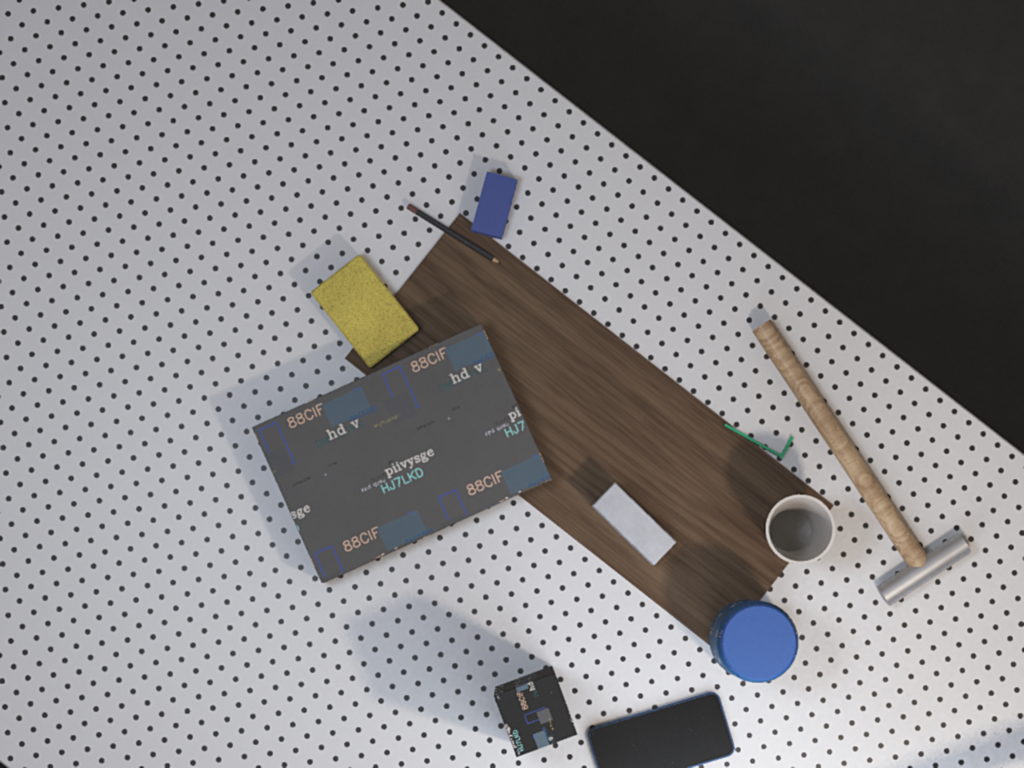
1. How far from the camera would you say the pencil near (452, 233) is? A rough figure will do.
3.0 metres
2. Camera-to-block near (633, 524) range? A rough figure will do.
2.9 metres
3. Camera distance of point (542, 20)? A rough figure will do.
3.7 metres
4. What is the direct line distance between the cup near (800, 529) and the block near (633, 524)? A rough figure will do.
0.2 metres
